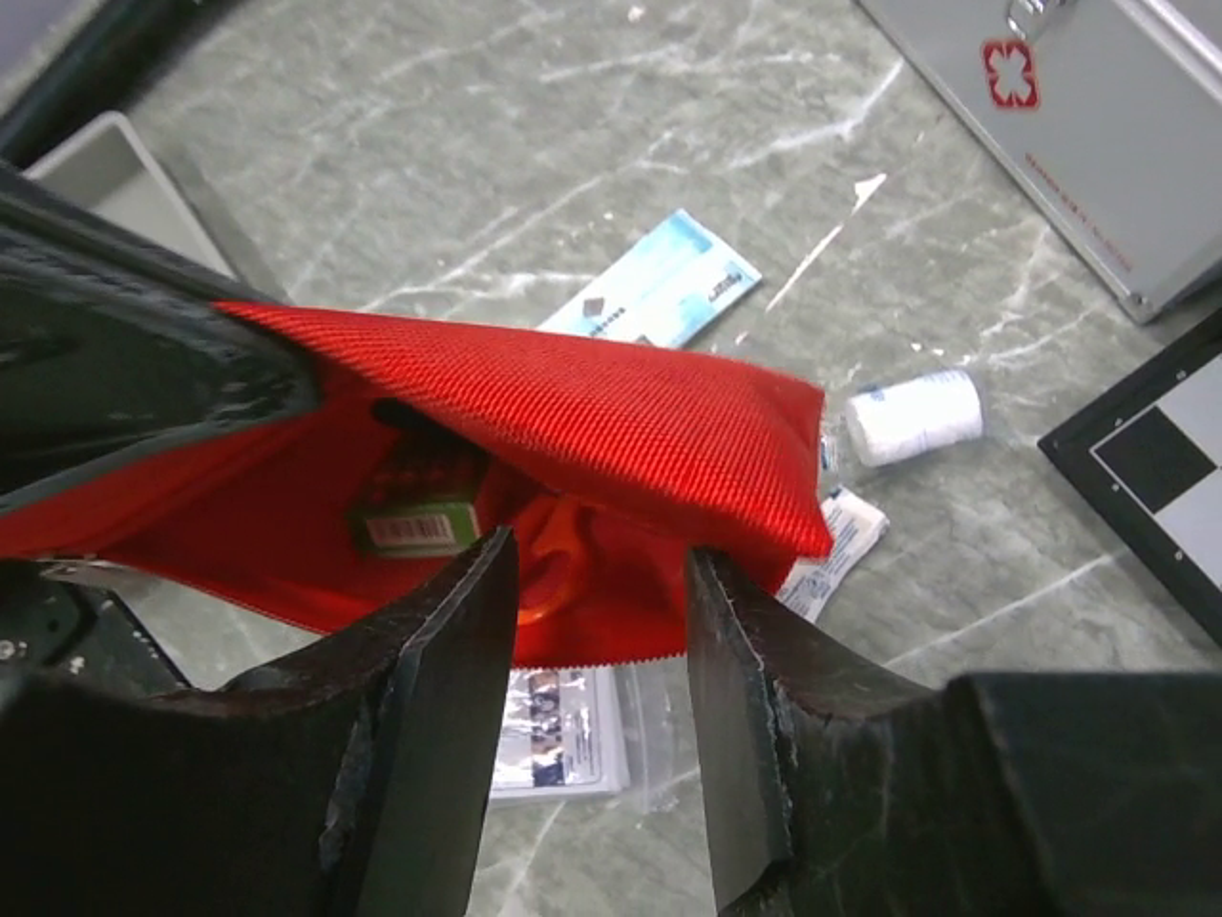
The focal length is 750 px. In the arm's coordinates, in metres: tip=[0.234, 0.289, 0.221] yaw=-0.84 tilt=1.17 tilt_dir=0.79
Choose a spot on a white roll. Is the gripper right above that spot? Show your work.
White roll: at (902, 421)
Going straight down, the gripper lands at: (619, 566)
Offset right in the picture ≈ 0.098 m
Offset up in the picture ≈ 0.084 m
Picture right, in the arm's axes = (cos(yaw), sin(yaw)) = (cos(-0.84), sin(-0.84)) = (0.667, -0.745)
Picture up, in the arm's axes = (-sin(yaw), cos(yaw)) = (0.745, 0.667)
Move = offset right * picture right + offset up * picture up = 0.098 * (0.667, -0.745) + 0.084 * (0.745, 0.667) = (0.128, -0.017) m
Target = tip + move = (0.234, 0.289) + (0.128, -0.017) = (0.362, 0.272) m
Distance to move = sqrt(0.128^2 + (-0.017)^2) = 0.129 m
Lined up (within 0.02 m)? 0.129 >= 0.02, so no
